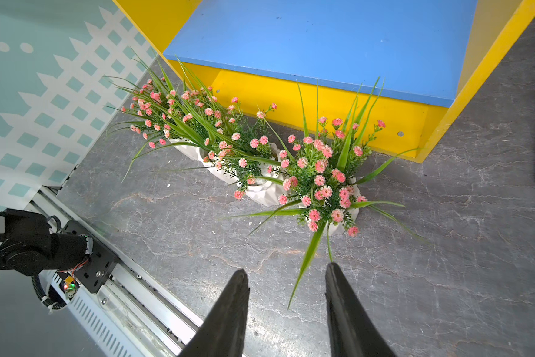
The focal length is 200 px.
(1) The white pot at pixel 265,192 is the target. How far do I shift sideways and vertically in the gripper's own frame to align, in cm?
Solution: You'd move 2.8 cm to the left and 8.5 cm down.
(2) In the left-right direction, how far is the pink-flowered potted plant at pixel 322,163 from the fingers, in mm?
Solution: Probably 33 mm to the right.
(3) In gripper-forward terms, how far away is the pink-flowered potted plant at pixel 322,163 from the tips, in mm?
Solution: 94 mm from the fingertips.
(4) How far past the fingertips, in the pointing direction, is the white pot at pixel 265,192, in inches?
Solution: 8.2 in forward.
